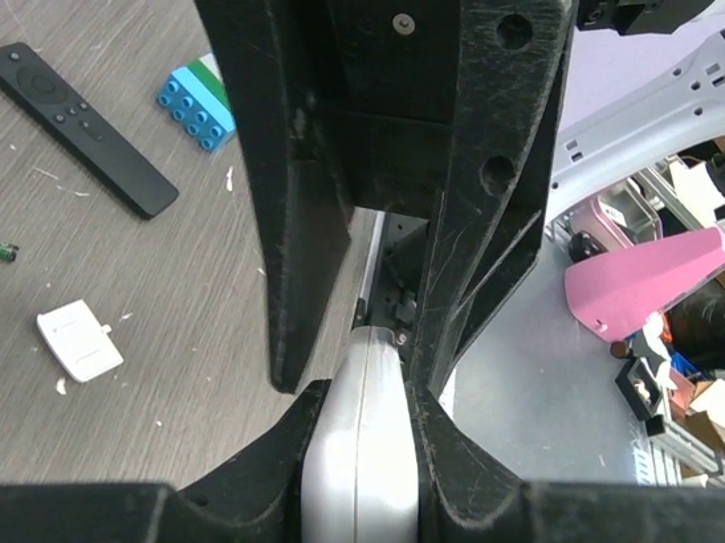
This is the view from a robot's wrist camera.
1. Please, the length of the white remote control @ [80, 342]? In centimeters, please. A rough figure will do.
Along its longest axis, the white remote control @ [80, 342] measures 5 cm.
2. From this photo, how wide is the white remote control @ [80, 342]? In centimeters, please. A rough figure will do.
Measured across, the white remote control @ [80, 342] comes to 3 cm.
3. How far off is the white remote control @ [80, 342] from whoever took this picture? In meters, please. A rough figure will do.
The depth of the white remote control @ [80, 342] is 0.36 m.
